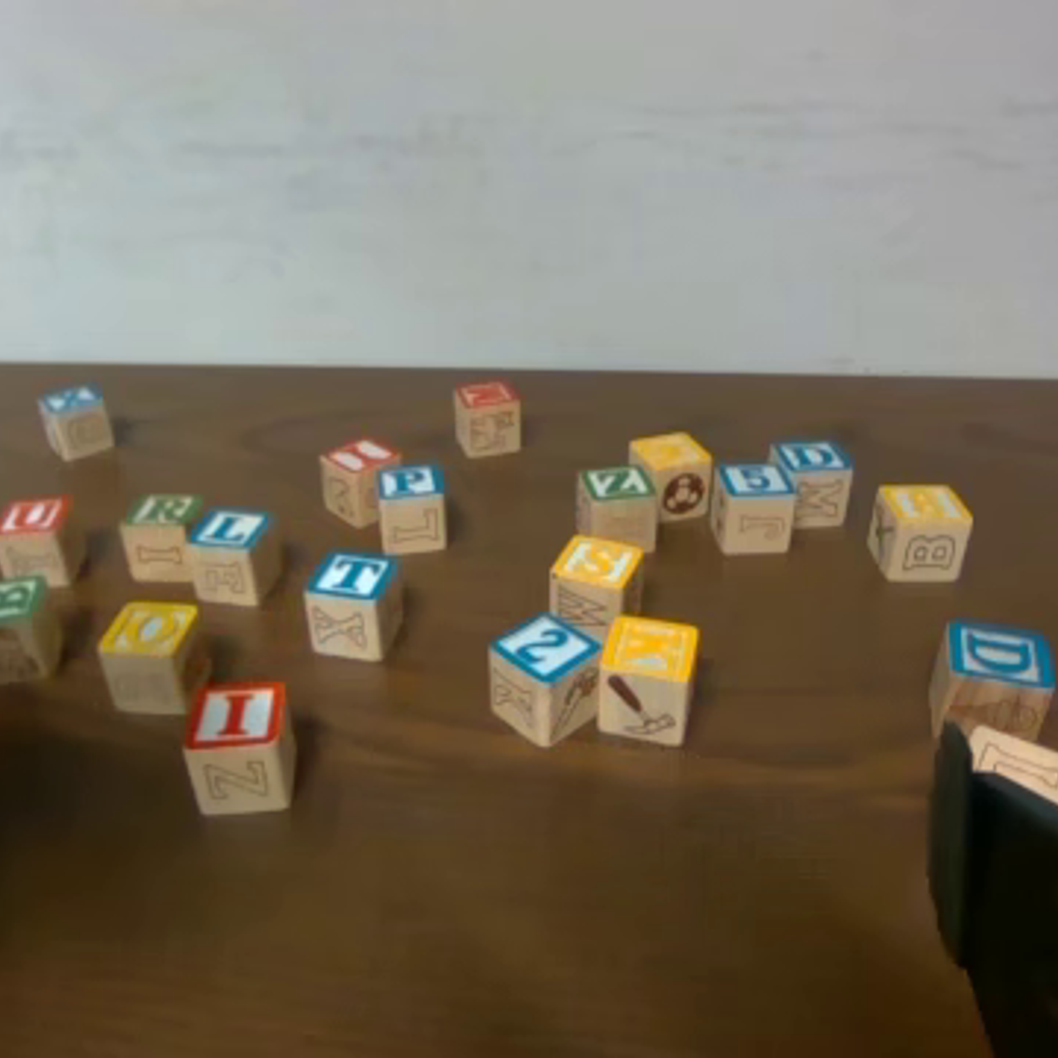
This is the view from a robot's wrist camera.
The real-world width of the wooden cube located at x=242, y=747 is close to 3 cm.
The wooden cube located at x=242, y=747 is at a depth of 30 cm.
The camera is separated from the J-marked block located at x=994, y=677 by 32 cm.
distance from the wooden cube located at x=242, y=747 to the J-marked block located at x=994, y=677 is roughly 25 cm
